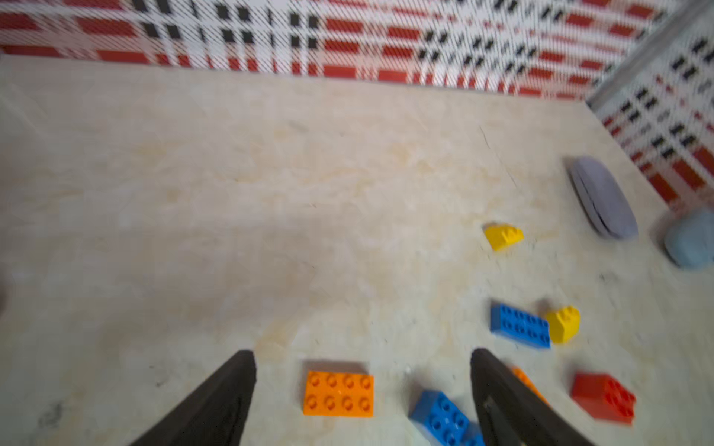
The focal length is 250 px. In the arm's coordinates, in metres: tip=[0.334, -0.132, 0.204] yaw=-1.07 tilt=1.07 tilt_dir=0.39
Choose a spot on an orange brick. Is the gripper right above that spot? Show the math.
Orange brick: at (338, 394)
Going straight down, the gripper lands at: (323, 383)
Offset right in the picture ≈ 0.014 m
Offset up in the picture ≈ -0.008 m
Picture right, in the arm's axes = (cos(yaw), sin(yaw)) = (cos(-1.07), sin(-1.07)) = (0.480, -0.877)
Picture up, in the arm's axes = (-sin(yaw), cos(yaw)) = (0.877, 0.480)
Move = offset right × picture right + offset up × picture up = 0.014 × (0.480, -0.877) + (-0.008) × (0.877, 0.480) = (0.000, -0.016) m
Target = tip + move = (0.334, -0.132) + (0.000, -0.016) = (0.334, -0.148) m
Distance to move = √(0.000² + (-0.016)²) = 0.016 m
Lined up (within 0.02 m)? 0.016 < 0.02, so yes
